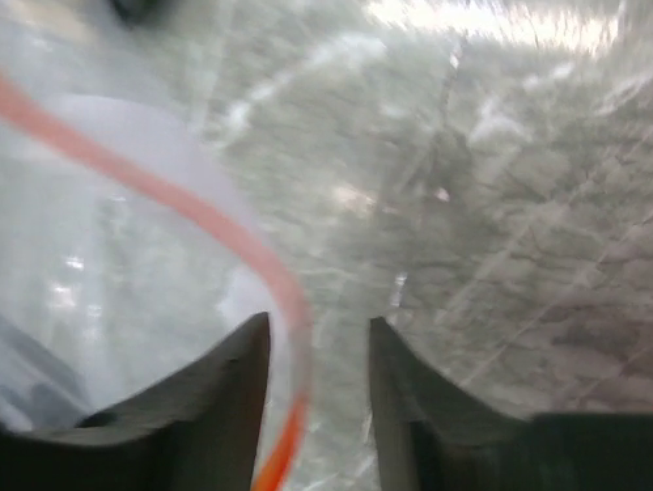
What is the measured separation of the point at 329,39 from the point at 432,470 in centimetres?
22.2

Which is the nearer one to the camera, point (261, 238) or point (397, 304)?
point (397, 304)

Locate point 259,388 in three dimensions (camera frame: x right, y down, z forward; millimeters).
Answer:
(-17, 37, 132)

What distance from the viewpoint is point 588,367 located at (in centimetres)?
20.6

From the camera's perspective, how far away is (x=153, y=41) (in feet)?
0.994

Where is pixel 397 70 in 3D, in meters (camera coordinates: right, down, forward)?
(0.031, -0.075, 0.224)

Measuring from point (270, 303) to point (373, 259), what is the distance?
3.07 inches

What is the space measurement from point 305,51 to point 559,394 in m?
0.193

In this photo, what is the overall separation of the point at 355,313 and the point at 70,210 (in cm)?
25.8

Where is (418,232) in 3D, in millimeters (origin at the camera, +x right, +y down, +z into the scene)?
(42, -6, 236)

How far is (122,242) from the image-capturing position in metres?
0.370

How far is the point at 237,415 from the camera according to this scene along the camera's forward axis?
10.5cm

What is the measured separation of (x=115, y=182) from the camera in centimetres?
35.6

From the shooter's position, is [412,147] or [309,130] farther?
[309,130]

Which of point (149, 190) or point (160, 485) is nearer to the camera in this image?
point (160, 485)

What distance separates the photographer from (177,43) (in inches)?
11.55

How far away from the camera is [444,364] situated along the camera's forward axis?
24.4 centimetres

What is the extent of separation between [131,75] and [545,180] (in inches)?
9.90

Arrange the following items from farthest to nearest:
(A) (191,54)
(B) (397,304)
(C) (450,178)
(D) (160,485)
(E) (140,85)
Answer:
(E) (140,85) → (A) (191,54) → (B) (397,304) → (C) (450,178) → (D) (160,485)

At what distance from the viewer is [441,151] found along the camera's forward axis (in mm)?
221

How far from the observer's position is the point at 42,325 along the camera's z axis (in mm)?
476

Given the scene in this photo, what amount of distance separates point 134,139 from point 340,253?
0.166 metres

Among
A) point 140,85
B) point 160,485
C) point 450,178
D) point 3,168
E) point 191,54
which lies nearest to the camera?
point 160,485
